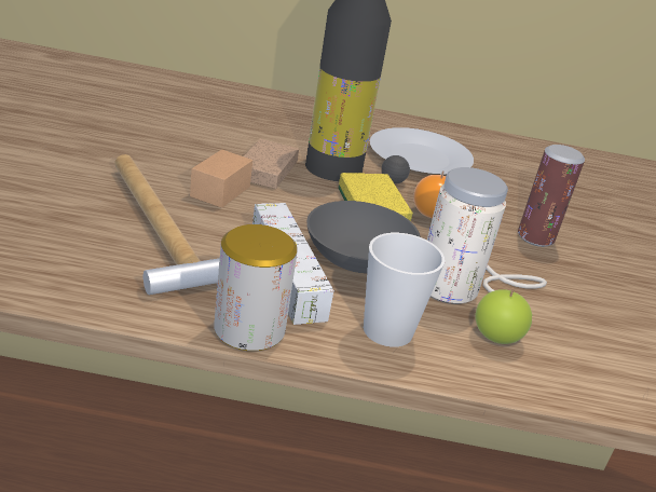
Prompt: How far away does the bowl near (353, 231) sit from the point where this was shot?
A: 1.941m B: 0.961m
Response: B

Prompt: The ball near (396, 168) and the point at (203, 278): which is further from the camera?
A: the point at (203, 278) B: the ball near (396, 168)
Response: B

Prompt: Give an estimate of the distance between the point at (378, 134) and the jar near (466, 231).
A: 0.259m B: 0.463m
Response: B

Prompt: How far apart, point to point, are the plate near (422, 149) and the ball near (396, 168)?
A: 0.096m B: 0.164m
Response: B

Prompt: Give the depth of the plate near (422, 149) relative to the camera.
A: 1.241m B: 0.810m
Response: A

